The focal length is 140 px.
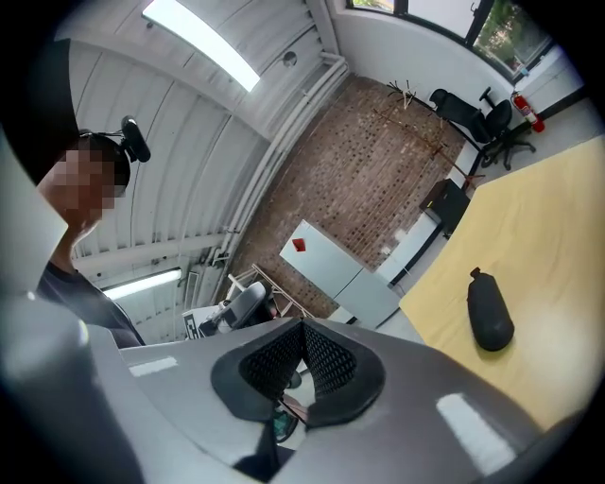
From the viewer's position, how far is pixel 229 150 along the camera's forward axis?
5.222 ft

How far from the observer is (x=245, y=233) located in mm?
2597

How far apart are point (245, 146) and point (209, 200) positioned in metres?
0.968

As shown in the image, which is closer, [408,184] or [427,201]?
[427,201]

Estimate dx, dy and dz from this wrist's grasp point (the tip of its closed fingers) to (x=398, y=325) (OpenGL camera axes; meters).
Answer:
(0.999, -0.786, -1.111)

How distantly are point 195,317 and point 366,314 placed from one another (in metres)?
1.724

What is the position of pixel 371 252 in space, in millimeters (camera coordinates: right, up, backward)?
(970, -106, -1939)

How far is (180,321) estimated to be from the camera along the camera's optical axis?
7.840ft

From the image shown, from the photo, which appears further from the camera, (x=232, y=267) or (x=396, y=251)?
(x=232, y=267)

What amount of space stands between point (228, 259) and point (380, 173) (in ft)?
9.933

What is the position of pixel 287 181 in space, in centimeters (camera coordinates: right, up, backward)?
(-25.2, 103.7, -216.8)

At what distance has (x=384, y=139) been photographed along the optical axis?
158.9 centimetres

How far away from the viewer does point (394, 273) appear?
72.52 inches

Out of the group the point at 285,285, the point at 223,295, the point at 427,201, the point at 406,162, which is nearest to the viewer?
the point at 427,201

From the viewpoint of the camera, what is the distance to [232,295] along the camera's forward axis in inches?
82.43

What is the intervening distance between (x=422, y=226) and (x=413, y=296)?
1.769 m

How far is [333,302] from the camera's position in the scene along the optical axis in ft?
7.372

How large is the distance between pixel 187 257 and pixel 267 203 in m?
1.713

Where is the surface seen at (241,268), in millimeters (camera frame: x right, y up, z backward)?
(-1269, -480, -2768)

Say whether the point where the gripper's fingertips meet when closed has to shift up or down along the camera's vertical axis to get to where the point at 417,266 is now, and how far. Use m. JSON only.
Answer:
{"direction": "down", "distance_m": 0.222}

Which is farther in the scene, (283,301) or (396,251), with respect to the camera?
(283,301)

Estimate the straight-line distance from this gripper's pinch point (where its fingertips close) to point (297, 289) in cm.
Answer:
243.0

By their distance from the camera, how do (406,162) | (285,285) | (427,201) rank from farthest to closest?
(285,285), (406,162), (427,201)

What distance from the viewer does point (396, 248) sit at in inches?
70.33

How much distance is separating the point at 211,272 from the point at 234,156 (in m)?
2.141

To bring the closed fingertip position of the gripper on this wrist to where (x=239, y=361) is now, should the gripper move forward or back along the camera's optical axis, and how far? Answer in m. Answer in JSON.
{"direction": "back", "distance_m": 0.041}

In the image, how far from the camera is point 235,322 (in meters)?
0.174
